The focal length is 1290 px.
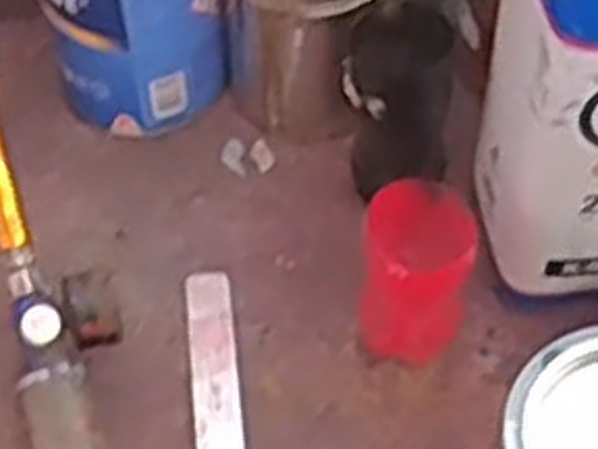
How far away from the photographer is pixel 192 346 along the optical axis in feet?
2.368

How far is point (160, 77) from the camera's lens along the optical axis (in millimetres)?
775

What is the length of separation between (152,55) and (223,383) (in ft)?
0.656

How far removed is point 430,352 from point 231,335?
11.3 centimetres

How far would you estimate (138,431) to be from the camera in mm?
686

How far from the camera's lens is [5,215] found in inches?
26.88

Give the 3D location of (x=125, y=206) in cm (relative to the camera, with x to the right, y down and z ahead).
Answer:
(-10.5, -1.1, 77.8)

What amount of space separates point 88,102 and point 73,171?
1.71 inches

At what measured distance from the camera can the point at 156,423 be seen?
0.690 m

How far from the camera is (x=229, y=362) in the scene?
71.2 centimetres

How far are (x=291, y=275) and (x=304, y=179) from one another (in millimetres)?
68

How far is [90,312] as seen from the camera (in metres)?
0.661

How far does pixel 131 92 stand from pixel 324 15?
132mm

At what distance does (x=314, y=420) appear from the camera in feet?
2.260

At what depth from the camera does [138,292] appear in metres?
0.747

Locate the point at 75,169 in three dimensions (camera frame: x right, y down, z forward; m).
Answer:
(-0.139, -0.034, 0.801)

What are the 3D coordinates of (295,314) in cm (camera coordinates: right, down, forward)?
(-0.2, 5.2, 74.2)
